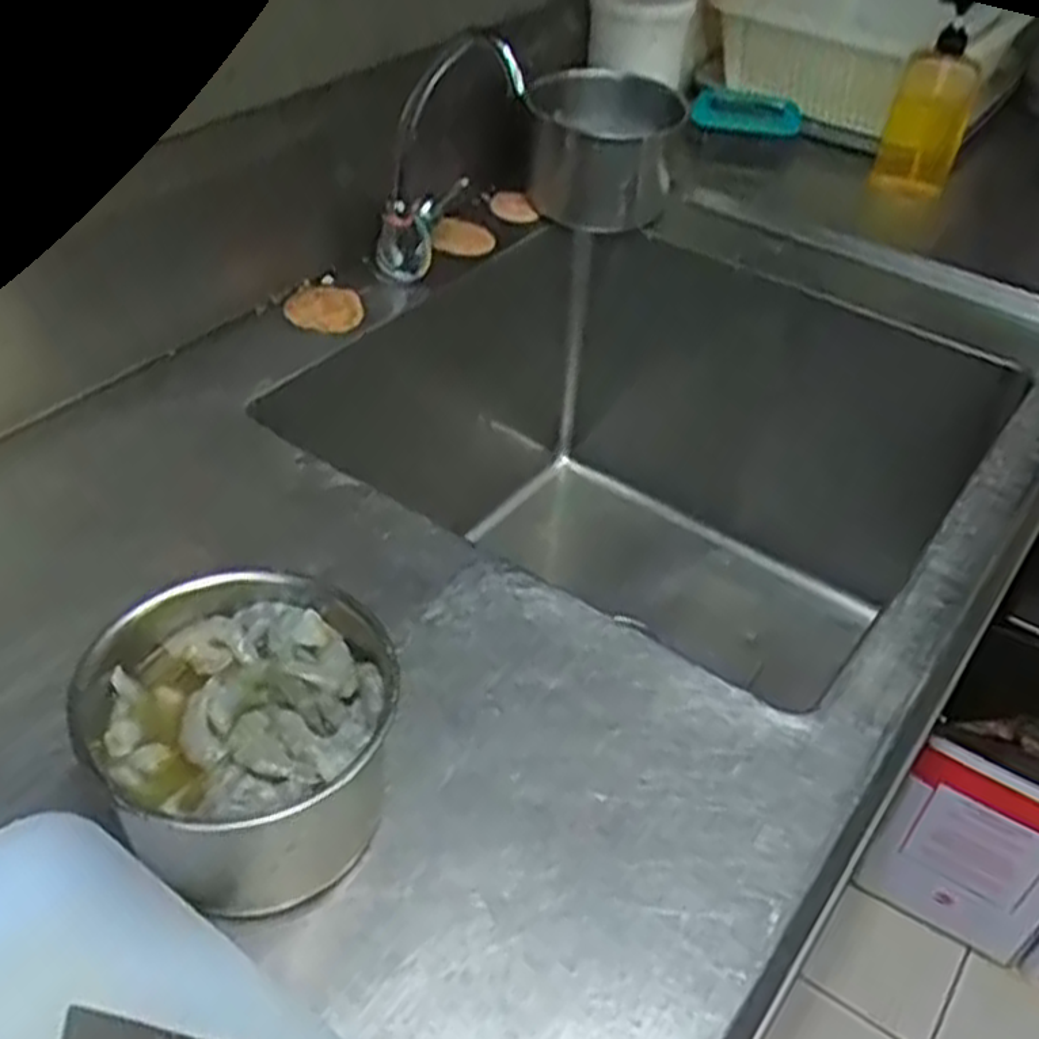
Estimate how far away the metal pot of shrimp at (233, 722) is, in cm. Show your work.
Endpoints: (231, 571), (231, 918)
Real size ≈ 18.6 cm
Apparent size = 918 − 571 = 347 px
Focal length ≈ 1040 px
Depth = focal length × real size / apparent size = 1040 × 18.6 / 347 = 55.7 cm
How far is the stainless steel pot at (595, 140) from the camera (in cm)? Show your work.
Endpoints: (527, 107), (687, 107)
Real size ≈ 17.7 cm
Apparent size = 687 − 527 = 160 px
Depth = focal length × real size / apparent size = 1040 × 17.7 / 160 = 115.0 cm
